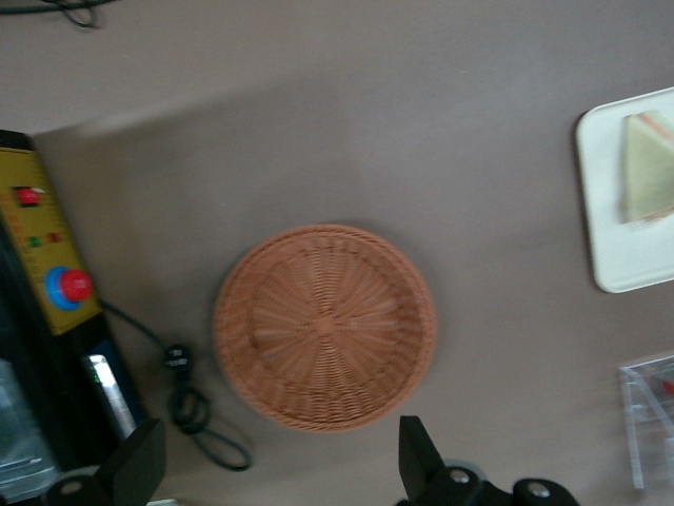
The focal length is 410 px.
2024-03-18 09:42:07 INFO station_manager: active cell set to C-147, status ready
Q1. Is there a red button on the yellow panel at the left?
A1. Yes, a round red button with a blue surround is on the yellow panel.

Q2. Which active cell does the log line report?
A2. C-147

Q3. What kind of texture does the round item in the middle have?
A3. It has a woven wicker texture with strands radiating from its center.

Q4. Please tell me the depth of the sandwich near (645, 167) as seen from the camera.
A4. 562 millimetres

Q5. Estimate, in the real 3D scene, the distance from the sandwich near (645, 167) to the basket near (325, 327).
A5. 497 millimetres

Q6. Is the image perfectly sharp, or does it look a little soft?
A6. The image looks a little soft, with fine details slightly blurred.

